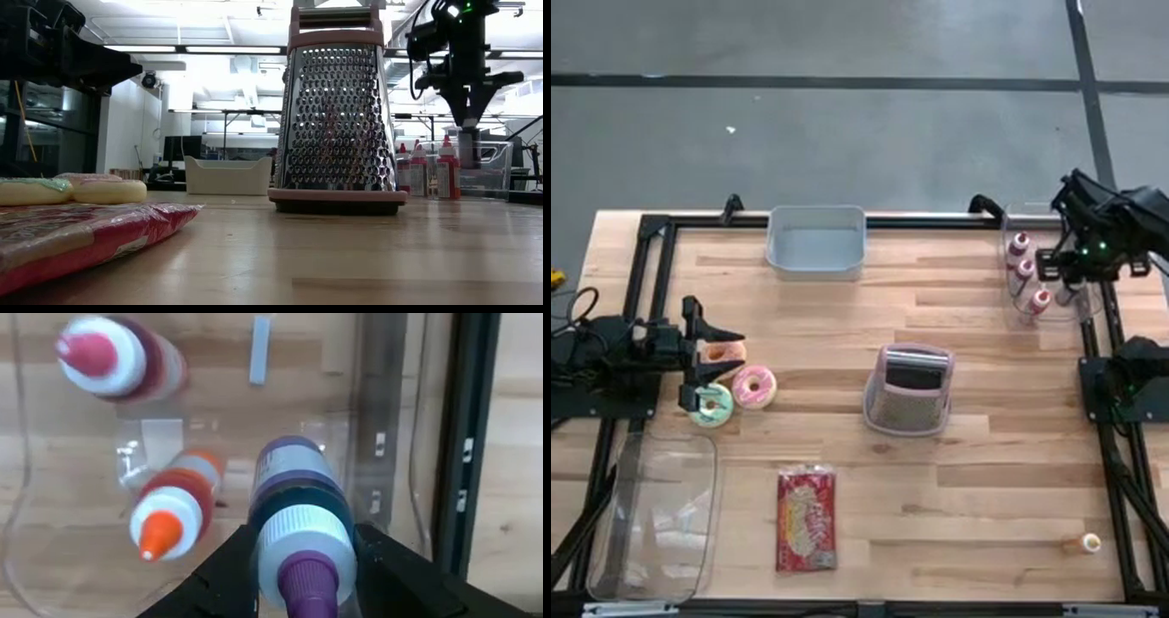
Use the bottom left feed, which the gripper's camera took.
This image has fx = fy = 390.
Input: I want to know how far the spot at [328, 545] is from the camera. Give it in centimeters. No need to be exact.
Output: About 9 centimeters
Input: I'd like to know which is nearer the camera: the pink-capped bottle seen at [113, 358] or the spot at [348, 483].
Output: The pink-capped bottle seen at [113, 358]
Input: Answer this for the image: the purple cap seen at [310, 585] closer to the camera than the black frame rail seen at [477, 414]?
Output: Yes
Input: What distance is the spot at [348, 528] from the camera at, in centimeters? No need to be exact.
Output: About 10 centimeters
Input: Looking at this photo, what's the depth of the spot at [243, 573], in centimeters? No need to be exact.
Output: About 7 centimeters
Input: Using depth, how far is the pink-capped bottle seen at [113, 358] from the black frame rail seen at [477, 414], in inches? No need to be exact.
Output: About 8 inches
